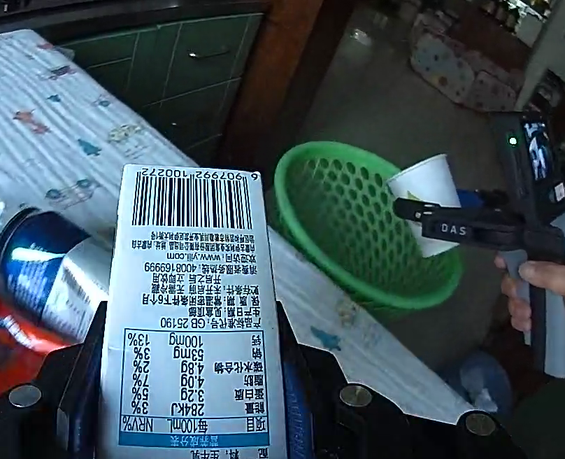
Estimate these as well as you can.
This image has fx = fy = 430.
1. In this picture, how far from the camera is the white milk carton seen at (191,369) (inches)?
About 3.4 inches.
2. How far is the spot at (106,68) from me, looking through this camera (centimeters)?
About 75.8 centimeters.
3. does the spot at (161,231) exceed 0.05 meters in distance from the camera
Yes.
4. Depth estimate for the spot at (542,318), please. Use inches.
About 12.1 inches.
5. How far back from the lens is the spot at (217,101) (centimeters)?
About 119.8 centimeters.
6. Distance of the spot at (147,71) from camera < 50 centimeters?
No.
